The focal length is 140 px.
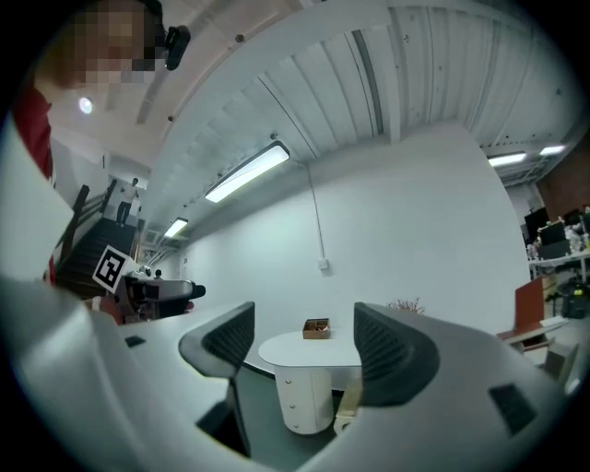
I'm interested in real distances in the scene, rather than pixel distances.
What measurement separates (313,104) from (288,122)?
11.64 inches

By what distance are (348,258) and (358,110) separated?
1423 millimetres

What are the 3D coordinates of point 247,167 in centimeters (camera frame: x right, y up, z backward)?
(-48.3, 62.5, -119.2)

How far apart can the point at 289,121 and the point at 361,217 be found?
1155mm

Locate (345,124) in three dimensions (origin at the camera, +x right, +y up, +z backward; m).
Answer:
(0.480, 1.125, -1.181)

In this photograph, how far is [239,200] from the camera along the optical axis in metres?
2.25

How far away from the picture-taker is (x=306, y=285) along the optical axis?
1319mm

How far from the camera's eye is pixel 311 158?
1.62m

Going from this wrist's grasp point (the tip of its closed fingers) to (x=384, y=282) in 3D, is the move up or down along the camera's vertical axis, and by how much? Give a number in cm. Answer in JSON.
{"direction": "down", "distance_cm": 34.5}

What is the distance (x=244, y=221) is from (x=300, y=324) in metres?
1.58

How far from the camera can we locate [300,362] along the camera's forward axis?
0.61 meters

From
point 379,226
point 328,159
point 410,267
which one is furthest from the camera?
point 328,159

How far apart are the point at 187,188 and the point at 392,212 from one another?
269.6 cm

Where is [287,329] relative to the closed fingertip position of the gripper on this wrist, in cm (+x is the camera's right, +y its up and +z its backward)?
(-11.6, -96.7, -119.2)

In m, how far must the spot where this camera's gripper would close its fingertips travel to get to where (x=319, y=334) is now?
1.07

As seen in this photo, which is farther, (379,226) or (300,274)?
(300,274)

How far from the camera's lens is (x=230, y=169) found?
161.2 centimetres

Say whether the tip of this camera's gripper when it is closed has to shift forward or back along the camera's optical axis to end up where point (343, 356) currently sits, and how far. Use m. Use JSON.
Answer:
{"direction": "forward", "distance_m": 0.510}

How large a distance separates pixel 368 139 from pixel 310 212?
1103mm

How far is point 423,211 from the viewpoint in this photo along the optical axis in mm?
933

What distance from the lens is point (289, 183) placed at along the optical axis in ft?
5.71

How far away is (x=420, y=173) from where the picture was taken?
3.227ft

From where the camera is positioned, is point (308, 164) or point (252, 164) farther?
point (308, 164)

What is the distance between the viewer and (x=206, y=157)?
4.409ft

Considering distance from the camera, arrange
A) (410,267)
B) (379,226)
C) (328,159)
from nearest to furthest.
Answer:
(410,267) → (379,226) → (328,159)

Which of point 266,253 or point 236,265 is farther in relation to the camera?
point 236,265

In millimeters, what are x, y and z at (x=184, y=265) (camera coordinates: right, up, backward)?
(-3022, -861, -3027)
